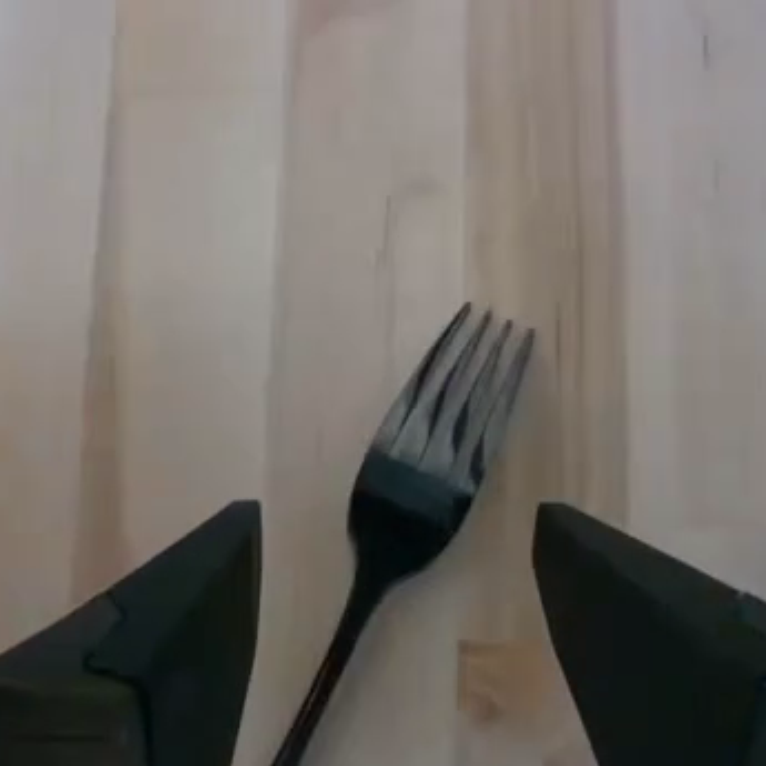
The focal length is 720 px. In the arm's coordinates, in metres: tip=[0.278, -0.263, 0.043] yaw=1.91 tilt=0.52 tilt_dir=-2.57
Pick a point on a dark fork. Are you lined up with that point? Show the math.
Dark fork: pixel (434, 445)
Spot straight below the gripper: (410, 528)
Error right in the picture ≈ 0.005 m
Error up in the picture ≈ 0.017 m
Picture right, in the arm's axes = (cos(yaw), sin(yaw)) = (cos(1.91), sin(1.91)) = (-0.333, 0.943)
Picture up, in the arm's axes = (-sin(yaw), cos(yaw)) = (-0.943, -0.333)
Move = error right * picture right + error up * picture up = 0.005 * (-0.333, 0.943) + 0.017 * (-0.943, -0.333) = (-0.018, -0.001) m
Goal = tip + move = (0.278, -0.263) + (-0.018, -0.001) = (0.260, -0.264) m
Distance to move = sqrt((-0.018)^2 + (-0.001)^2) = 0.018 m
Lined up (within 0.02 m)? 0.018 < 0.02, so yes
